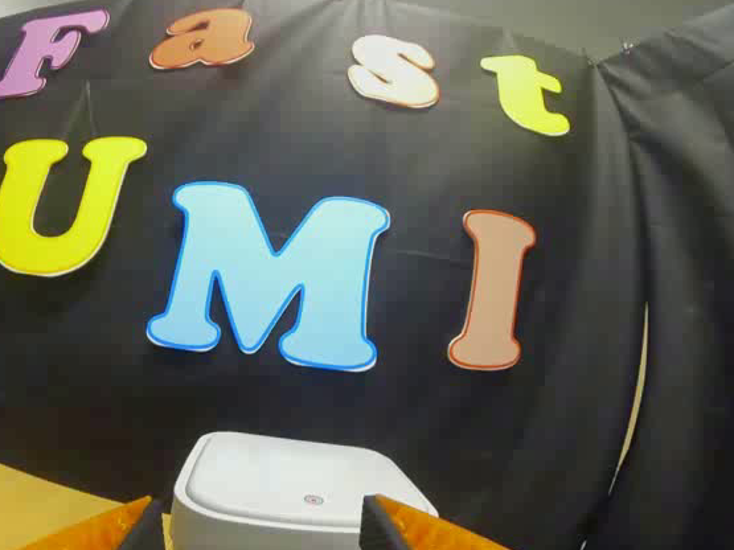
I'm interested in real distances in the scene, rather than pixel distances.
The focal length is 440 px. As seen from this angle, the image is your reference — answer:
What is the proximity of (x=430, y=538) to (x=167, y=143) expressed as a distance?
2.407 feet

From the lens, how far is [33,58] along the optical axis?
0.590 metres

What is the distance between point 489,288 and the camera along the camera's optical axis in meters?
0.708

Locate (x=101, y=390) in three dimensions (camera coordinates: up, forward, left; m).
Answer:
(-0.208, 0.557, 0.422)

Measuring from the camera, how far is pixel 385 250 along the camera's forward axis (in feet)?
2.217

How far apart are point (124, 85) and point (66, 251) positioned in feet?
1.302

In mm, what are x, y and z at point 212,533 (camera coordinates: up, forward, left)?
(-196, 219, 94)

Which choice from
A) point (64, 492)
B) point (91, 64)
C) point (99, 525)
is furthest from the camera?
point (91, 64)

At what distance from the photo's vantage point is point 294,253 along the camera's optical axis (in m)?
0.627

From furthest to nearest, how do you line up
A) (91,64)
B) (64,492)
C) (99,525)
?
(91,64), (64,492), (99,525)

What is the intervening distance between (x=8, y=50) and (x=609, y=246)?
1400 mm

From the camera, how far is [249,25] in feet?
2.365

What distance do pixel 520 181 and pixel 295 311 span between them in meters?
0.504

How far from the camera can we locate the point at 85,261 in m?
0.566

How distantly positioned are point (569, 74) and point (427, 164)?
1.863 feet

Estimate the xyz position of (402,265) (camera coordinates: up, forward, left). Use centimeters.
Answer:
(1.9, 67.9, -5.8)

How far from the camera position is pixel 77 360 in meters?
0.553

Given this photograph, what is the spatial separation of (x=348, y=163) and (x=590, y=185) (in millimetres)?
521

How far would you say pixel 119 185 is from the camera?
0.601 meters

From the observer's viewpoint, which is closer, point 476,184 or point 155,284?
point 155,284

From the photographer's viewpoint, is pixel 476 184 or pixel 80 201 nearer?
pixel 80 201

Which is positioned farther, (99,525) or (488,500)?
(488,500)

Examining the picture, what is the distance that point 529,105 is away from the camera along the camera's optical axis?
802mm
